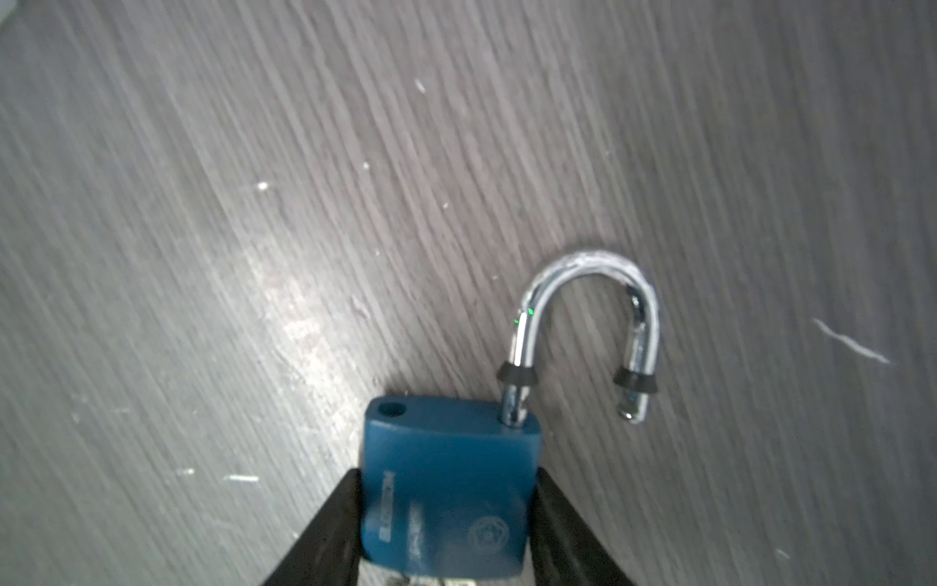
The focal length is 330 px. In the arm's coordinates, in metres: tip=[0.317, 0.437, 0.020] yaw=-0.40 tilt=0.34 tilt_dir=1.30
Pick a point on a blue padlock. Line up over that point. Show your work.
Blue padlock: at (450, 454)
Spot straight below the gripper: (446, 483)
Offset right in the image: about 0.002 m
Offset up in the image: about 0.017 m
Image right, in the arm's axes = (cos(yaw), sin(yaw)) = (cos(-0.40), sin(-0.40)) = (0.921, -0.389)
Image up, in the arm's axes = (-sin(yaw), cos(yaw)) = (0.389, 0.921)
Move = offset right * image right + offset up * image up = 0.002 * (0.921, -0.389) + 0.017 * (0.389, 0.921) = (0.008, 0.015) m
Target = tip + move = (0.317, 0.437) + (0.008, 0.015) = (0.325, 0.452) m
Distance to move = sqrt(0.008^2 + 0.015^2) = 0.017 m
Lined up already (within 0.02 m)? 0.017 < 0.02, so yes
